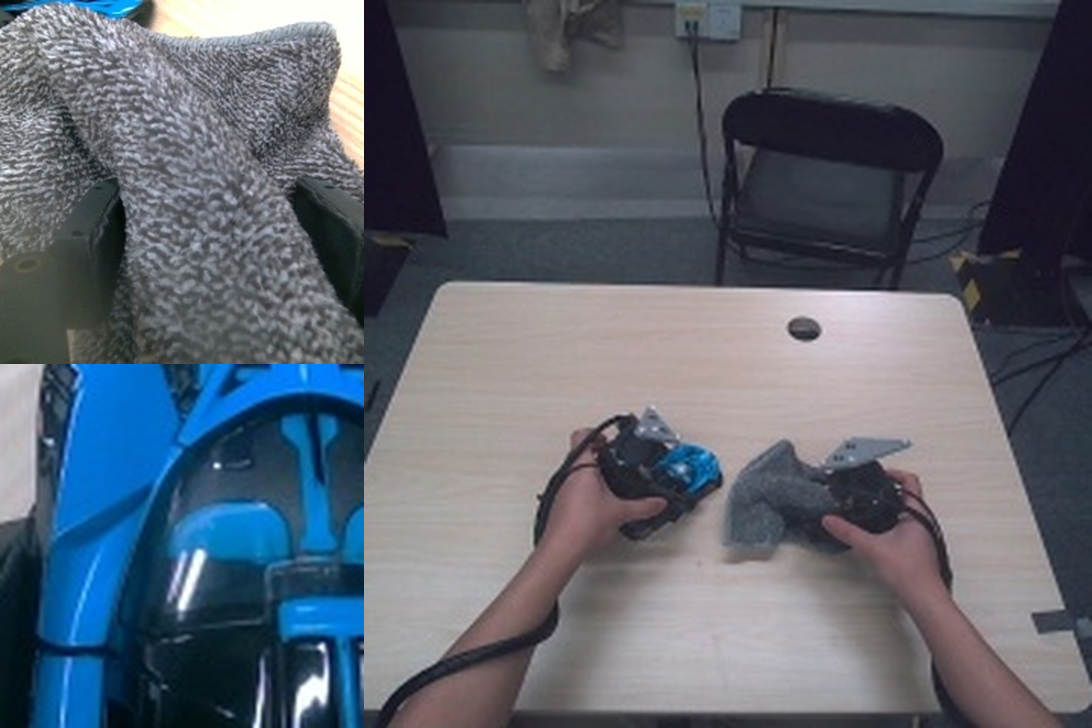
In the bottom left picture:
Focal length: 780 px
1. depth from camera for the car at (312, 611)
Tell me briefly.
7.0 cm or so.
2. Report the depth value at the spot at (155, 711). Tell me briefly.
It's 7.1 cm away.
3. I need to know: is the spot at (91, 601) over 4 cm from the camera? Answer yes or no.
Yes
